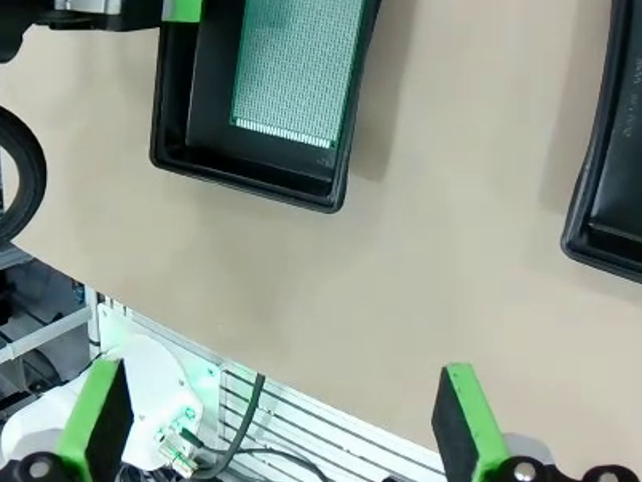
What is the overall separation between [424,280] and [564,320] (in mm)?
98

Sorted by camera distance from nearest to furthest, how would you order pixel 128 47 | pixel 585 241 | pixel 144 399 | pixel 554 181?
pixel 585 241
pixel 554 181
pixel 128 47
pixel 144 399

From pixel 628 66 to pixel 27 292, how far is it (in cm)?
263.8

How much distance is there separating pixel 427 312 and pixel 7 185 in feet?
1.72

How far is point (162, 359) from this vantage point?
2.418ft

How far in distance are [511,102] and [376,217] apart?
0.396ft

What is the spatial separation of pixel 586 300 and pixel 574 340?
2.8cm

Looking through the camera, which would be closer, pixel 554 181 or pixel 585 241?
pixel 585 241

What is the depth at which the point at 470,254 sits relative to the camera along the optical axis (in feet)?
1.18

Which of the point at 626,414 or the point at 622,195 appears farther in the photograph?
the point at 626,414

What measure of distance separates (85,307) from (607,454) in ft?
6.84

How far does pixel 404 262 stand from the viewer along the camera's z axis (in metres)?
0.39

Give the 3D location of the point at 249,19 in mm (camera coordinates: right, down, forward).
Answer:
(-46, -147, 358)

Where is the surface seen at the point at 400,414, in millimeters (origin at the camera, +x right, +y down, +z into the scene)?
(62, 133, 424)

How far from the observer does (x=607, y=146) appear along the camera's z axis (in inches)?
11.42

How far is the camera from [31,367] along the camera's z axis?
7.879 ft

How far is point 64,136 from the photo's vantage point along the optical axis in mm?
533

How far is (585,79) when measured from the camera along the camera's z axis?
291mm

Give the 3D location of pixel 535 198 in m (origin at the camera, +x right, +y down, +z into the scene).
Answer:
(0.130, -0.024, 0.328)

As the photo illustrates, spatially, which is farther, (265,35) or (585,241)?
(265,35)

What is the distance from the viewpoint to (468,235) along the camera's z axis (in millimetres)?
357

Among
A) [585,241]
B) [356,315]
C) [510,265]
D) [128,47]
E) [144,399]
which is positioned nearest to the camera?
[585,241]

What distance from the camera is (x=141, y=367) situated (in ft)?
2.38
